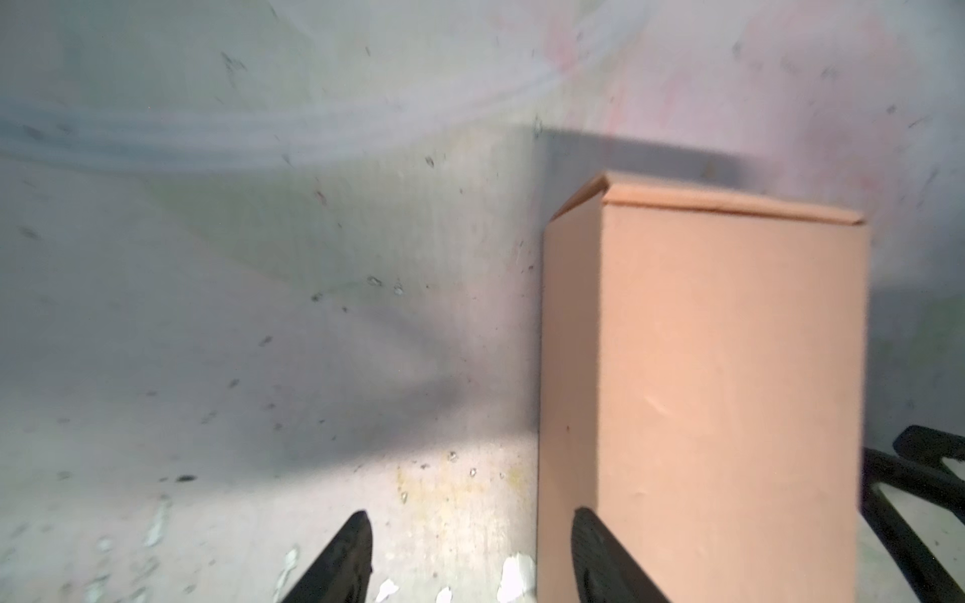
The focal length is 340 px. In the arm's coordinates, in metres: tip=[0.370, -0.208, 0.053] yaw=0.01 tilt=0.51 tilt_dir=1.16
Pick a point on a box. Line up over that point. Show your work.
Box: pixel (705, 290)
Spot straight below the gripper: (442, 465)
Offset right in the picture ≈ 0.079 m
Offset up in the picture ≈ 0.062 m
Picture right, in the arm's axes = (cos(yaw), sin(yaw)) = (cos(0.01), sin(0.01)) = (1.000, 0.010)
Picture up, in the arm's axes = (-sin(yaw), cos(yaw)) = (-0.010, 1.000)
Move = offset right × picture right + offset up × picture up = 0.079 × (1.000, 0.010) + 0.062 × (-0.010, 1.000) = (0.078, 0.063) m
New position = tip + move = (0.370, -0.208) + (0.078, 0.063) = (0.448, -0.145) m
Length of the move = √(0.078² + 0.063²) = 0.100 m
Lined up to begin with (within 0.02 m)? 0.100 ≥ 0.02, so no
